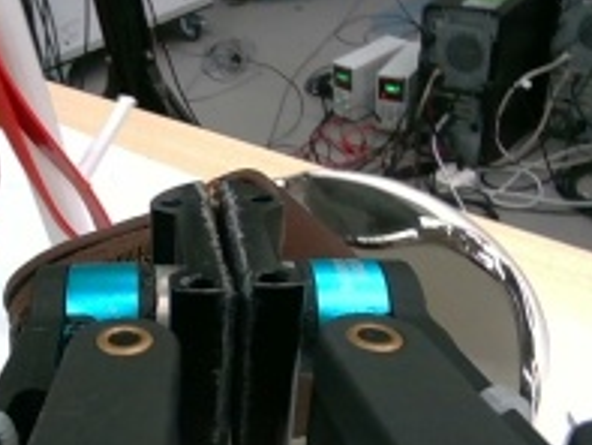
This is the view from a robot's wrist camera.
> Camera distance of the bowl near (461, 284)? In meters, please.
0.18 m.
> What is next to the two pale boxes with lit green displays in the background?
A large black box-shaped piece of equipment stands just to the right of them, with cables around it.
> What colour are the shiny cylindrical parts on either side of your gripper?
They are bright metallic blue, close to turquoise.
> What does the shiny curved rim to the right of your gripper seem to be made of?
Polished metal.
> How far is the bowl near (461, 284) from the point at (196, 22)? In meters, please.
2.51 m.
